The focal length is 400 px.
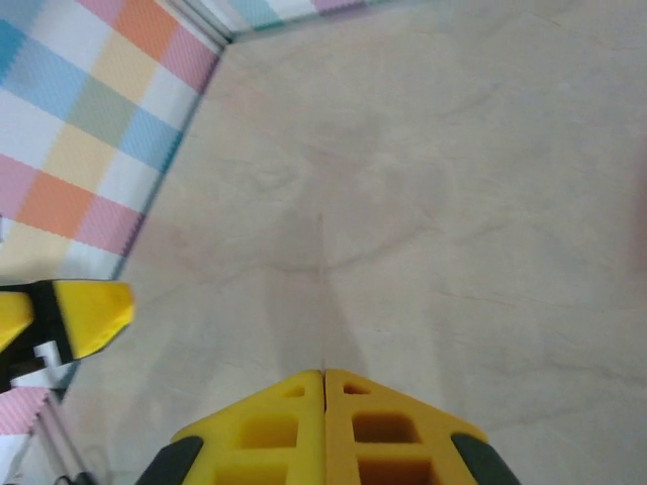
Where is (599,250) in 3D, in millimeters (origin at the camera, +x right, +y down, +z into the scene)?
(198, 4, 277)

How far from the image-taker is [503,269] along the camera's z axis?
0.31m

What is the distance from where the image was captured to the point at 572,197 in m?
0.30

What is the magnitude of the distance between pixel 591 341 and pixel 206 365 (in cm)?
39.1

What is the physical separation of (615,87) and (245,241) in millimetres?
403

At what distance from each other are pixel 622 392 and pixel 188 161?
640 millimetres

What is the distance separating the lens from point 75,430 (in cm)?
60.3

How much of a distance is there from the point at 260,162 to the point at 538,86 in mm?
344

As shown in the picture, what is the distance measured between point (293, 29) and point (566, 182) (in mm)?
491

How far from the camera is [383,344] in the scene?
0.35 meters

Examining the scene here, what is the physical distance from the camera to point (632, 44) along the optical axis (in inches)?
12.32

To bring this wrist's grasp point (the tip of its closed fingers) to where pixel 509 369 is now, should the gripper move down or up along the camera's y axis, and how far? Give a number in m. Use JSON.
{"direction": "down", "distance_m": 0.056}

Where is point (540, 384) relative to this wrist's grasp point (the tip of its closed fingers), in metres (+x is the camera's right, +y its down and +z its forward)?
(0.151, 0.062, 0.178)

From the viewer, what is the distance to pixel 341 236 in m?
0.42

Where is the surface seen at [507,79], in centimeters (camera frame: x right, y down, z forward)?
(17.6, -15.4, 36.7)

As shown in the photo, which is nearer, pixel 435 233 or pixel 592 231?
pixel 592 231

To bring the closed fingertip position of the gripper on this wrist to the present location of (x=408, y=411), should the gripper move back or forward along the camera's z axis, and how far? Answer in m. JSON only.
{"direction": "back", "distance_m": 0.022}

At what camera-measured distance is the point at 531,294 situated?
0.29 m

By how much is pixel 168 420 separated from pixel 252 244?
240 mm

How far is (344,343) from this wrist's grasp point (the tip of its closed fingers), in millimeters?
288

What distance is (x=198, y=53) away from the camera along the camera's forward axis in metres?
0.78

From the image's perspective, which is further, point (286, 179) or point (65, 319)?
point (286, 179)

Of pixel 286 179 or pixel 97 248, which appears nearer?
pixel 286 179

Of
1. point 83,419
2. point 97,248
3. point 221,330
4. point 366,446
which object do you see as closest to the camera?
point 366,446

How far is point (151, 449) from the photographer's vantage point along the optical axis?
0.48 meters

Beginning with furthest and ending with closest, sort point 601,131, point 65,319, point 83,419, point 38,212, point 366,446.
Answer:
point 38,212 → point 83,419 → point 601,131 → point 65,319 → point 366,446

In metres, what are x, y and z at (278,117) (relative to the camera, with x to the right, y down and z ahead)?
(-0.057, -0.180, 0.565)
